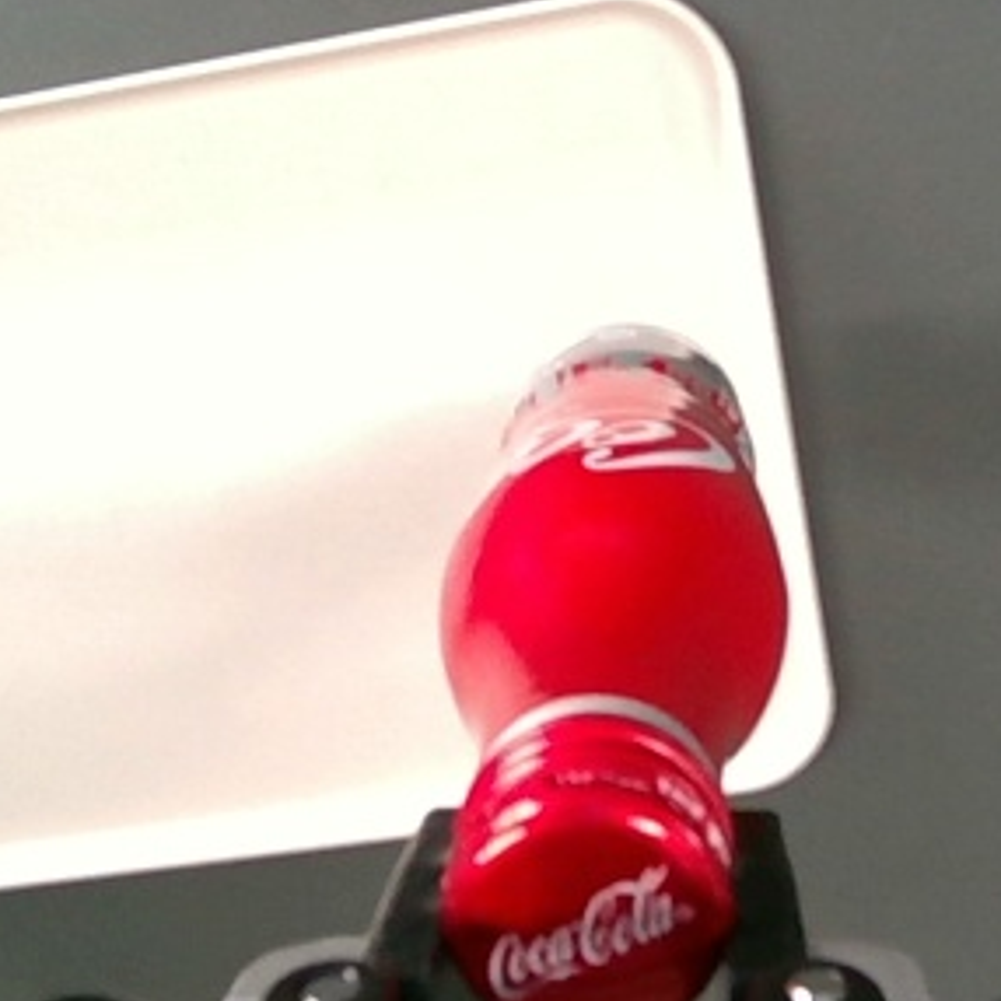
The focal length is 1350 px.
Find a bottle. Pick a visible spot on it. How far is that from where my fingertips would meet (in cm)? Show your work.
Where the fingertips would meet: pixel (585, 885), depth ≈ 15.5 cm
Bottle: pixel (610, 614), depth ≈ 16.1 cm
Ahead = object depth − fingertip depth = 16.1 − 15.5 = 0.6 cm
Right of the fingertips ≈ 0.3 cm
Down from the fingertips ≈ -3.0 cm
Distance = √(ahead² + right² + down²) = √(0.6² + 0.3² + (-3.0)²) = 3.1 cm
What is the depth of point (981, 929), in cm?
48.1
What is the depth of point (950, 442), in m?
0.438
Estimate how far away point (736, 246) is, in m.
0.413
